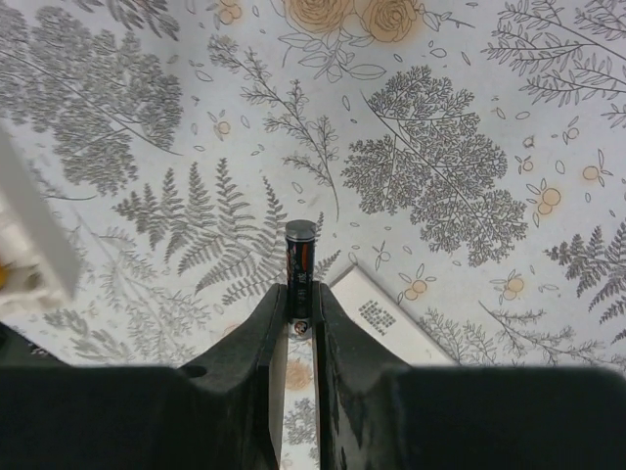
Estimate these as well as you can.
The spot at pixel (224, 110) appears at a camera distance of 26.0cm.
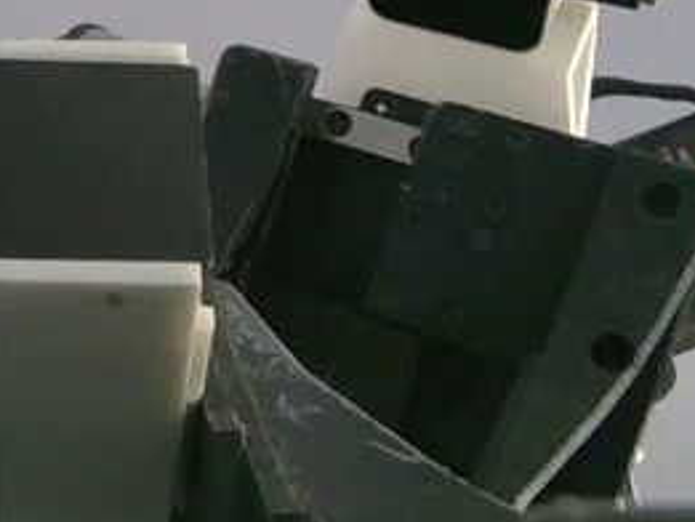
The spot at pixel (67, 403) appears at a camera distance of 10.3cm.
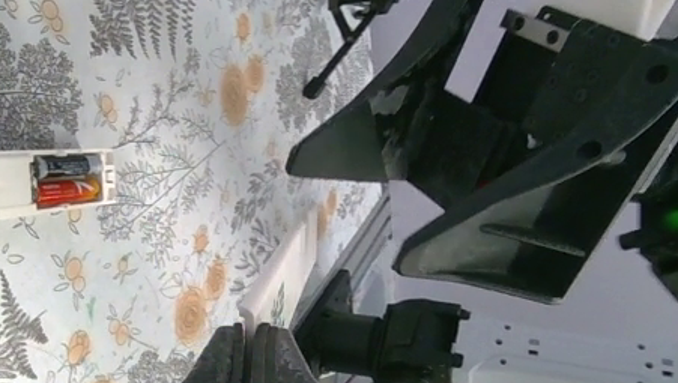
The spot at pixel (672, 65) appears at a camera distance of 24.3cm.
